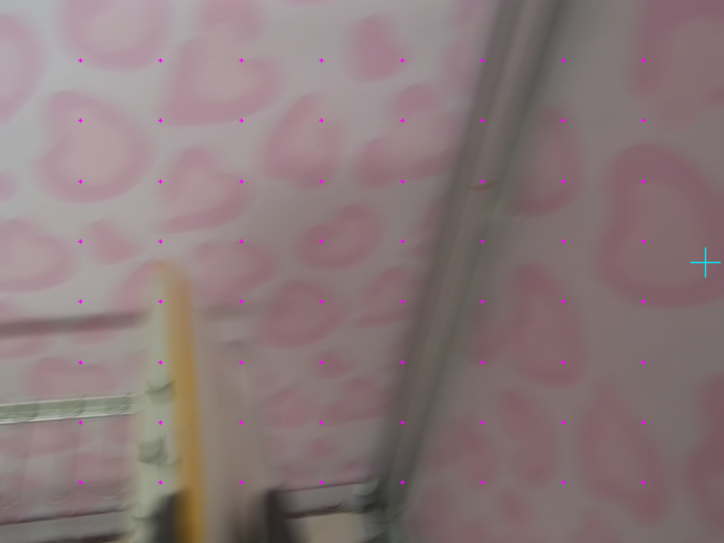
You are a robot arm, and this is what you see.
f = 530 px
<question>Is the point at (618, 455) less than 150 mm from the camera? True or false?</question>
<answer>False.</answer>
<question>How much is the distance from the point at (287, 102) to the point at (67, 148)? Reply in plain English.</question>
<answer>Straight-line distance, the point at (287, 102) to the point at (67, 148): 136 mm.</answer>
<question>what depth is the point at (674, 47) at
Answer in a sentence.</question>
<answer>The image puts the point at (674, 47) at a depth of 259 mm.</answer>
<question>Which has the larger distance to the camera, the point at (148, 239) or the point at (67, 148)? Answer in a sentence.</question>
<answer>Of the point at (148, 239) and the point at (67, 148), the one with the larger depth is the point at (148, 239).</answer>
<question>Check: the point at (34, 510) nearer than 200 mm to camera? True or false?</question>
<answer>False.</answer>
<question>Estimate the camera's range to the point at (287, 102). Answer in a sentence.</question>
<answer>From the look of it, the point at (287, 102) is 309 mm from the camera.</answer>
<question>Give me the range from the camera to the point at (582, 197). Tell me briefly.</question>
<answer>The point at (582, 197) is at a depth of 321 mm.</answer>
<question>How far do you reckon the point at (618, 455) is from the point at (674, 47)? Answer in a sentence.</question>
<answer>Between the point at (618, 455) and the point at (674, 47), the distance is 190 mm.</answer>
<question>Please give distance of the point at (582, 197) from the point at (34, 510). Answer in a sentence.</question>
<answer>As the crow flies, the point at (582, 197) to the point at (34, 510) is 560 mm.</answer>
